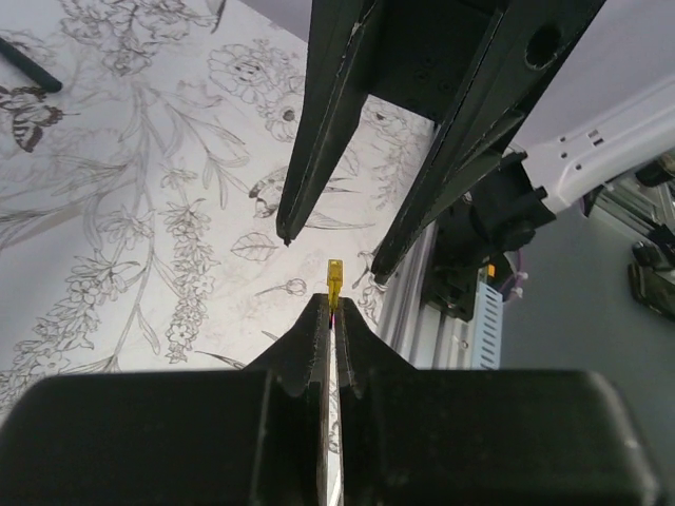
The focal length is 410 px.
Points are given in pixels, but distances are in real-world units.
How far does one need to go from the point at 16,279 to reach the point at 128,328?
0.299 ft

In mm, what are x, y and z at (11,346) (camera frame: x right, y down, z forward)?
(-240, 67, 300)

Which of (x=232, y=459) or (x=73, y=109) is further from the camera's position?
(x=73, y=109)

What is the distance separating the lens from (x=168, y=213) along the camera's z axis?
1.318 ft

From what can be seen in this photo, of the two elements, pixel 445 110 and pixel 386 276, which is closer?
pixel 386 276

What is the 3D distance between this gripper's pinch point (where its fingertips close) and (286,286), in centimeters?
27.4

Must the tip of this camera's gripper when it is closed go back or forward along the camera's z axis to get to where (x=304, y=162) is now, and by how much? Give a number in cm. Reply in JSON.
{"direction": "back", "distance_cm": 2.2}

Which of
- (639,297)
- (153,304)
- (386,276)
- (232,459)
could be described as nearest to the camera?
(232,459)

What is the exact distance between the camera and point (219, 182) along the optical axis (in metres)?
0.444

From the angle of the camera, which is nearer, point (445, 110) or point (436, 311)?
point (445, 110)

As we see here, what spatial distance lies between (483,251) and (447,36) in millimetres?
369

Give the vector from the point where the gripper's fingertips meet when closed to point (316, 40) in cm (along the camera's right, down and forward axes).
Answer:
(0.0, -8.0, -3.0)

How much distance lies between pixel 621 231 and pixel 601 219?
51 millimetres

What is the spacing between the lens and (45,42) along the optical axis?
43.3 cm

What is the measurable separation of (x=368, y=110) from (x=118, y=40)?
0.333 meters

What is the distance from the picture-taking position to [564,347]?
0.543 metres

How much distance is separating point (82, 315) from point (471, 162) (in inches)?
12.60

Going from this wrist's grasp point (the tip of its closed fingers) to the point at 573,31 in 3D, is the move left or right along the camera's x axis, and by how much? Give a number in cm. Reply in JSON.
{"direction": "right", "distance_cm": 6.7}

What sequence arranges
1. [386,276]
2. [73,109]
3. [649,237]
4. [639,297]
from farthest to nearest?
1. [649,237]
2. [639,297]
3. [73,109]
4. [386,276]

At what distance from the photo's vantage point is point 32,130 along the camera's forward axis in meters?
0.383

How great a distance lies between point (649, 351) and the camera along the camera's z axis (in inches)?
24.29

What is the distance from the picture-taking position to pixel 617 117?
0.374m

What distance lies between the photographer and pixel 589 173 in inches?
15.20

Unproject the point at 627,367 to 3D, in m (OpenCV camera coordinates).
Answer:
(0.408, 0.159, 0.577)

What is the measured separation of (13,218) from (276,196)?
0.790ft

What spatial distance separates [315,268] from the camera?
44.4 centimetres

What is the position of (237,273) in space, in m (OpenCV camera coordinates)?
(-0.098, 0.018, 0.403)
